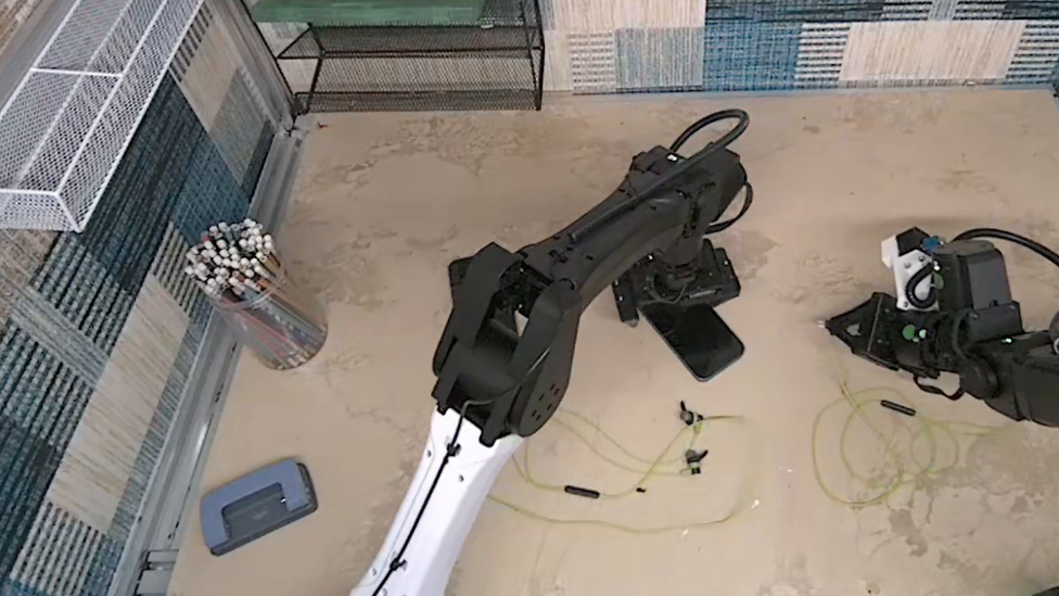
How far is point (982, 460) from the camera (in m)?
0.886
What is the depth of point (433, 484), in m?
0.635
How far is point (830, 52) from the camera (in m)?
1.231
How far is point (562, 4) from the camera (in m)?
1.150
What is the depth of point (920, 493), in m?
0.866
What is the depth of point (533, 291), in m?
0.645
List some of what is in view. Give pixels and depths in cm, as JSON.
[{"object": "blue grey stapler", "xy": [276, 493], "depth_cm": 84.8}, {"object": "cup of coloured pencils", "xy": [281, 325], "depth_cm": 91.2}]
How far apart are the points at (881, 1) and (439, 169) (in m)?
0.666
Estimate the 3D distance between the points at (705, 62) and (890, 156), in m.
0.301
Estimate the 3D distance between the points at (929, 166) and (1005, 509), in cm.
46.8
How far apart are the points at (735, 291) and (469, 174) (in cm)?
42.8
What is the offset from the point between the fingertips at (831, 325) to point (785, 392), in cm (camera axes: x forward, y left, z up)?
-0.6, 5.4, -7.5
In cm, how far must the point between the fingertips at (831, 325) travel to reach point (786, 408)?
10.7
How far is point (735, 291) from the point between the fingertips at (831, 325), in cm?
11.5
